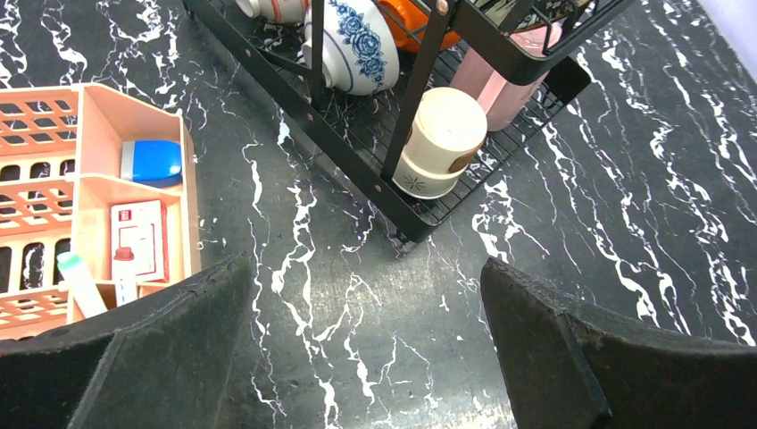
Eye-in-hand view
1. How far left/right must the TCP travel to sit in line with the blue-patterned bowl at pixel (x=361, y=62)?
0.007m to the left
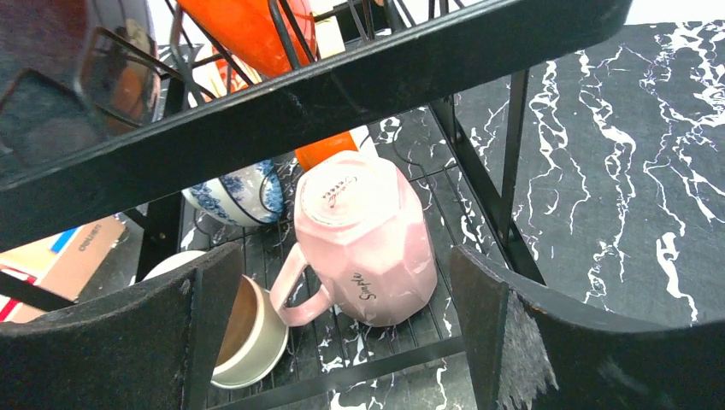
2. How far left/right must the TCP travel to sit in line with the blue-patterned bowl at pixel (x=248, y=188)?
0.107m to the left
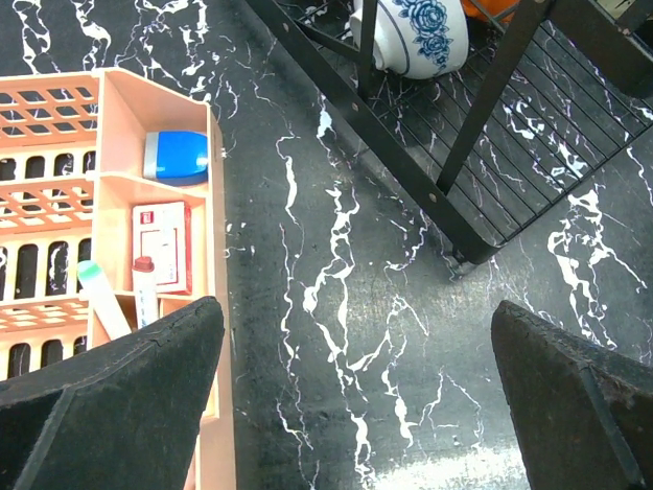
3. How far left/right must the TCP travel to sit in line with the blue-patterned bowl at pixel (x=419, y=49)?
0.045m to the right
